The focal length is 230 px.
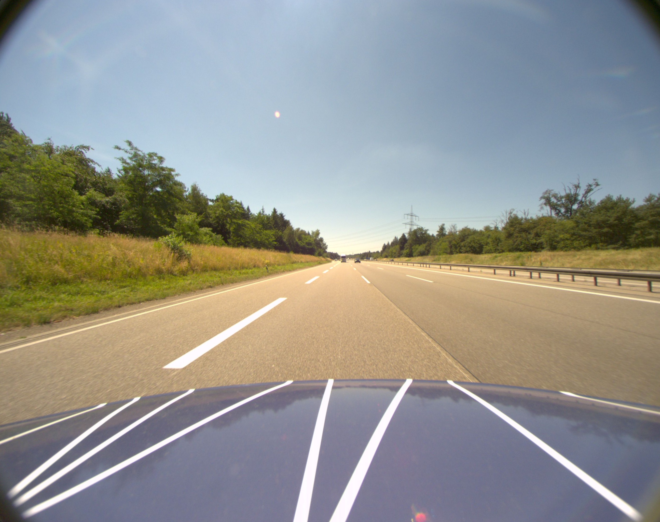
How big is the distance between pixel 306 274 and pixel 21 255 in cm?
1973

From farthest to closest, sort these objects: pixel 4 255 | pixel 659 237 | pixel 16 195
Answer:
pixel 659 237
pixel 16 195
pixel 4 255

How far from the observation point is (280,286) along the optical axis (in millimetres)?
14841

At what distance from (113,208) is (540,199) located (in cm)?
10641

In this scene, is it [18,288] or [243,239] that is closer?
[18,288]

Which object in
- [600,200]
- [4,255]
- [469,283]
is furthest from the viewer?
[600,200]

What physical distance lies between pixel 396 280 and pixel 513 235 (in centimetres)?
7034

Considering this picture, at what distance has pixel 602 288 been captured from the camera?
10.7 m

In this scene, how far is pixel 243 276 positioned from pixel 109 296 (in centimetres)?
1056

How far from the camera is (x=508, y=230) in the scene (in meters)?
69.6

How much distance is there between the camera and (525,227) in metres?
64.5

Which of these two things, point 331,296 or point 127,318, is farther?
point 331,296

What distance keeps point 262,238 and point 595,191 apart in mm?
92097

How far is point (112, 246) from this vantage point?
11.9m

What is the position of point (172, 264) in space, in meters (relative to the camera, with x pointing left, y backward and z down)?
(9.57, -13.96, 0.04)

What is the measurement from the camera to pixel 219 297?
35.3 feet

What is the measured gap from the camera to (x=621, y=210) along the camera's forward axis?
46.3 meters

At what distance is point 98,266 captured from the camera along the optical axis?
970 centimetres

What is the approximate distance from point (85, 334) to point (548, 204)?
10409cm

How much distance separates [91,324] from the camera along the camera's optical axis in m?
6.46

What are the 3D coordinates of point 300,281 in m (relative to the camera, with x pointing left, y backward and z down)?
(2.35, -17.81, 1.34)

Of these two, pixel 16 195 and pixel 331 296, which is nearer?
pixel 331 296

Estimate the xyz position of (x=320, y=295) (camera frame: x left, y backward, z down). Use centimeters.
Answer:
(51, -1050, 144)
